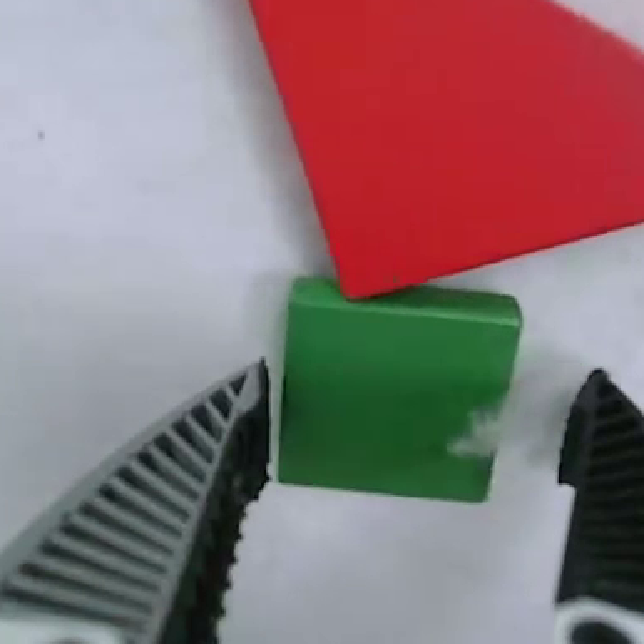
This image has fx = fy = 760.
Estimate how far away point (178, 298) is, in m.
0.120
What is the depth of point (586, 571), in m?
0.091
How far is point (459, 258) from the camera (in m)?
0.108
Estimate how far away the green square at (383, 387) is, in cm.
11.9
